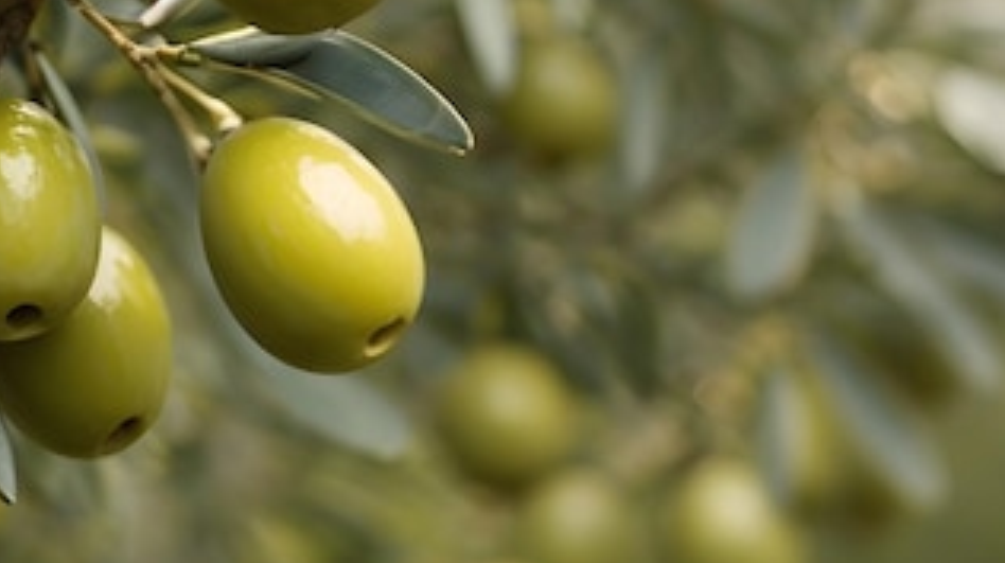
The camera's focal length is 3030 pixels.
(1) Can you tell how far the unripe olive near 310,243 is from the camera?
[A] 13.3 centimeters
[B] 26.6 centimeters
Solution: B
(2) Measure how far the unripe olive near 310,243 and the spot at pixel 287,310 are from each other.
Solution: 0.6 centimeters
(3) What depth would a depth sensor at the camera report for the spot at pixel 306,246?
[A] 26.6 centimeters
[B] 15.0 centimeters
Solution: A
(4) What is the depth value of the spot at pixel 287,310?
[A] 15.5 centimeters
[B] 9.0 centimeters
[C] 26.7 centimeters
[D] 46.2 centimeters
Solution: C
